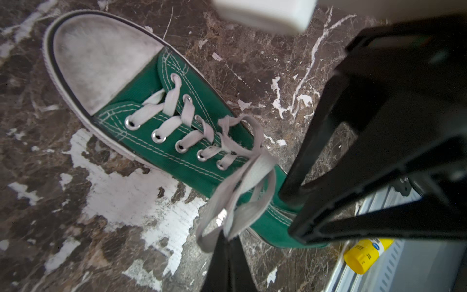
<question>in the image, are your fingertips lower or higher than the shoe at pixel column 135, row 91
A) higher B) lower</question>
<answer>B</answer>
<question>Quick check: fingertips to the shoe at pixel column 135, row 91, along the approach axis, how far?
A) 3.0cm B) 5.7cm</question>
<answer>B</answer>
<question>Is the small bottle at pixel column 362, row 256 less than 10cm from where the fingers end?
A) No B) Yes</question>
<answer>A</answer>
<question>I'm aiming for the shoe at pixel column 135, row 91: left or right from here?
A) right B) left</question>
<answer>B</answer>
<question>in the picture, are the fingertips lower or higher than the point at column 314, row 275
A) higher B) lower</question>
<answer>A</answer>
